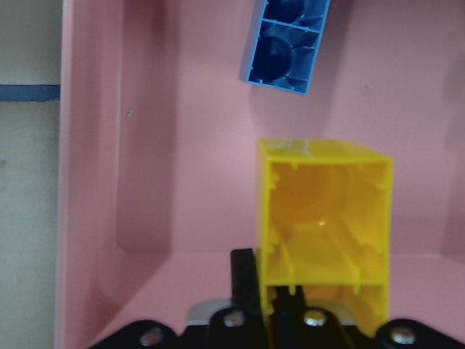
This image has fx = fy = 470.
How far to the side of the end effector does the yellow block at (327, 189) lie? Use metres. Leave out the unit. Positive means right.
+0.019
